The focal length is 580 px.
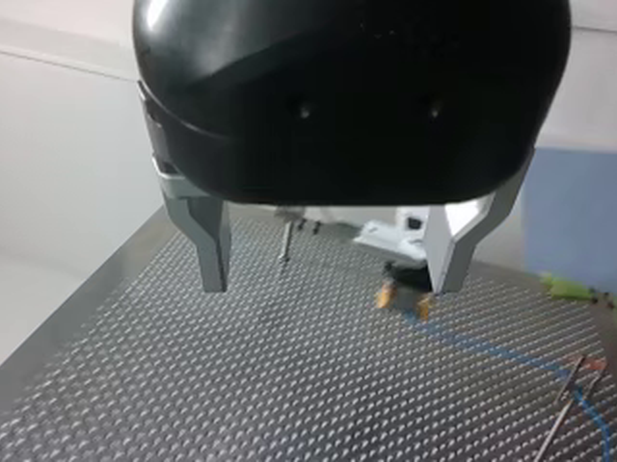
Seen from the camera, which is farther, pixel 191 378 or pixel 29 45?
pixel 29 45

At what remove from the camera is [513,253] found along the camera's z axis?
1.38m

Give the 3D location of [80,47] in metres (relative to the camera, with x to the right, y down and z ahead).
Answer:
(-0.666, -0.536, 1.708)

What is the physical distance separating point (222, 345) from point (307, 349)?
0.12 metres

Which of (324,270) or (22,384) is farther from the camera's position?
(324,270)

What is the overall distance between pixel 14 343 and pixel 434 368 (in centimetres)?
131.3

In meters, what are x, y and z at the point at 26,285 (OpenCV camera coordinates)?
(-0.911, 0.177, 1.862)

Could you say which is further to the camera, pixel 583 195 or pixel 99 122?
pixel 99 122

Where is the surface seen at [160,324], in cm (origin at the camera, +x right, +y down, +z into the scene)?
(-20.1, 12.7, 78.7)

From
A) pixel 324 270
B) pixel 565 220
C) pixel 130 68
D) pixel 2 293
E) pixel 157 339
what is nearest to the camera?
pixel 157 339

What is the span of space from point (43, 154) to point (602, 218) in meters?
1.51

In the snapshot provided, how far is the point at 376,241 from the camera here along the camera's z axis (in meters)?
0.61

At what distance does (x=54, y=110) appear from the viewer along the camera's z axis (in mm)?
1670

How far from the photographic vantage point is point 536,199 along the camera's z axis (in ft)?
4.09

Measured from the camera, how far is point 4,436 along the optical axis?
59.5cm

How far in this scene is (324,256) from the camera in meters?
1.01

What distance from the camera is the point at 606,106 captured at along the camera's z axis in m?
1.41

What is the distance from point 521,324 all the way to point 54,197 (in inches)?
57.29

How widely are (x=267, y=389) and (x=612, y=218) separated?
2.765 feet

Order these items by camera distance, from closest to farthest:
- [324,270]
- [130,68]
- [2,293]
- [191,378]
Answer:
[191,378] → [324,270] → [130,68] → [2,293]

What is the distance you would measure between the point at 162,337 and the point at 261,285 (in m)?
0.19

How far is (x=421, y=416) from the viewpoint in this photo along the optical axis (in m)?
0.72

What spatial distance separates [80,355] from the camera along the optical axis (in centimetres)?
71.2
